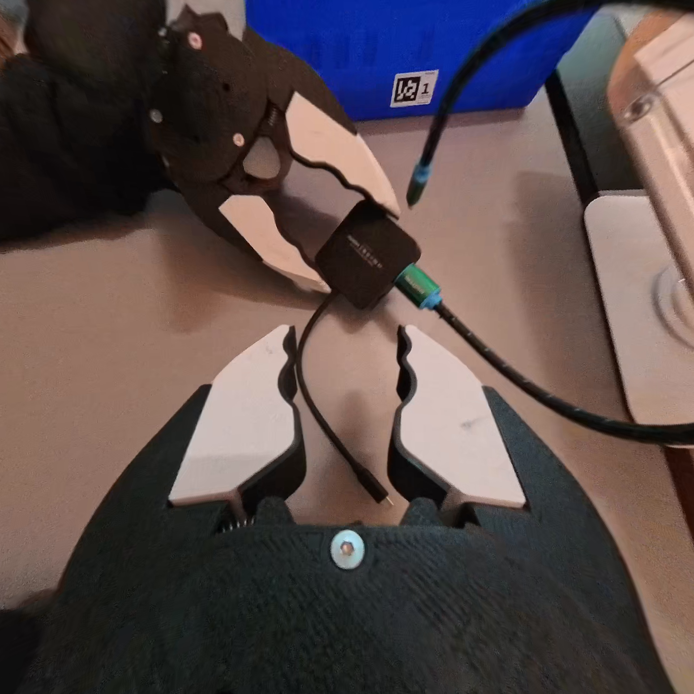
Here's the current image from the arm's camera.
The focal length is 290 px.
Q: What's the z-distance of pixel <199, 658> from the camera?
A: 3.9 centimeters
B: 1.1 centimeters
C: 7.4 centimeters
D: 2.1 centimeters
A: A
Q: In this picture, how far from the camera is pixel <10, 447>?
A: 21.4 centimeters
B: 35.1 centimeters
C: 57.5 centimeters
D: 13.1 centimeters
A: A
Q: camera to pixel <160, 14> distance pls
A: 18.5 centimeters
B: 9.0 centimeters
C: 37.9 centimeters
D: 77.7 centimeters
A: B
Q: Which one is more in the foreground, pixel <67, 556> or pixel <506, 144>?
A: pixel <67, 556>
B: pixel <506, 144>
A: A
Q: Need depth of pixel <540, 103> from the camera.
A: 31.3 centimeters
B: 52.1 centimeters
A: A
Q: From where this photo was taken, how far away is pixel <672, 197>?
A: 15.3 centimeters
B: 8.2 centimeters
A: A
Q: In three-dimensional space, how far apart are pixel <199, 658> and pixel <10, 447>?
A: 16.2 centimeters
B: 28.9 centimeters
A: B
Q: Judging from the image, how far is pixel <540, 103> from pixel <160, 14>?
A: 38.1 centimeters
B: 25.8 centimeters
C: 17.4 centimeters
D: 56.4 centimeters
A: A
